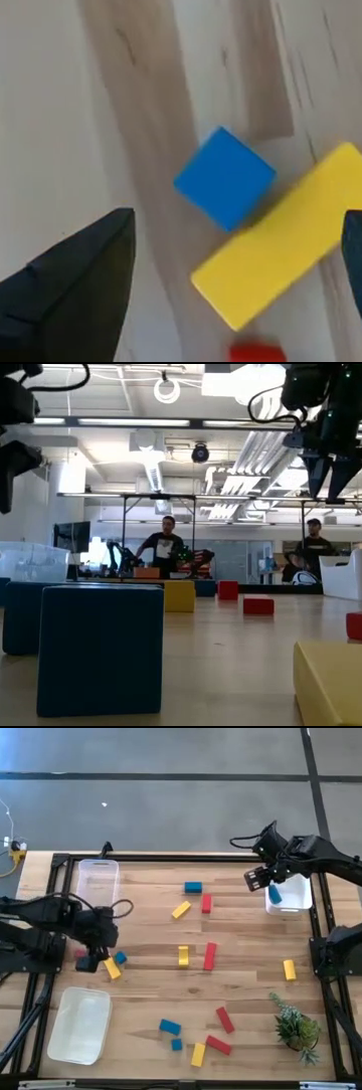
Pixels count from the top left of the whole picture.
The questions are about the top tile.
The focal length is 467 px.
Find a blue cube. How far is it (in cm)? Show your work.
Position in the image: (224, 178)
Opposite edges: (194, 152), (257, 206)
Span in pixels = √((257 − 194)² + (206 − 152)²) = 83 px
True span ≈ 3.3 cm
Depth = focal length × true span / span in pixels = 467 × 3.3 / 83 = 18.6 cm
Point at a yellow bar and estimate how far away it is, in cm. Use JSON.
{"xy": [290, 234], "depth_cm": 19.7}
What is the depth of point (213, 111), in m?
0.216
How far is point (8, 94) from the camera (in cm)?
21.8
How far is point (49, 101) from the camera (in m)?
0.217
